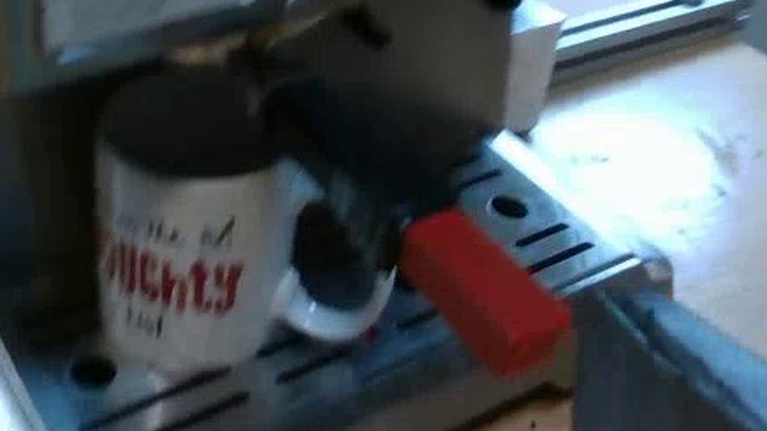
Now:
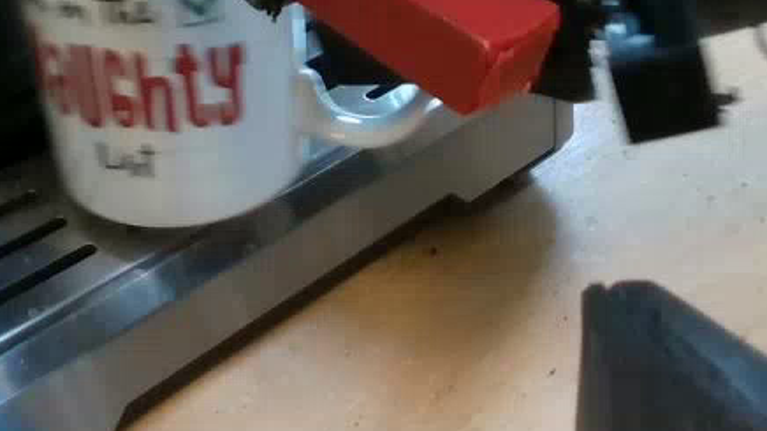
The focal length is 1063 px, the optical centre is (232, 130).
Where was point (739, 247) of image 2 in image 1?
out of view
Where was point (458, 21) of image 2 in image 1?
[499, 316]
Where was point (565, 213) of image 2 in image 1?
hidden
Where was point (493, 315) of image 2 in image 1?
out of view
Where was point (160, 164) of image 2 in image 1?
hidden
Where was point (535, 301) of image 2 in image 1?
out of view
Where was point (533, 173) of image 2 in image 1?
hidden
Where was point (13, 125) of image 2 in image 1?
hidden
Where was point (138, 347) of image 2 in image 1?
out of view
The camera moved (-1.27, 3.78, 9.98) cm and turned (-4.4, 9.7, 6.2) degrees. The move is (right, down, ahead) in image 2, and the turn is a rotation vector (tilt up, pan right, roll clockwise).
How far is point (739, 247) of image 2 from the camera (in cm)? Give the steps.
Match in image 1: out of view, so can't triangulate
Estimated depth ≈ 41.5 cm
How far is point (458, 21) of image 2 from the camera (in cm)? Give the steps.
Match in image 1: (499, 316)
Lens distortion: small
Corrected for the turn = (499, 316) rotated by (4.4, -9.7, -6.2) degrees = (326, 210)
Disparity in y = 210 − 21 = 189 px
Pixels from centre = 210 − 130 = 80 px
Depth = (focal length × move down − pixels from centre × move ahead) / disparity = (1063 × 3.78 − 80 × 9.98) / 189 = (4018.14 − 798.4) / 189 = 3219.74 / 189 = 17.0 cm
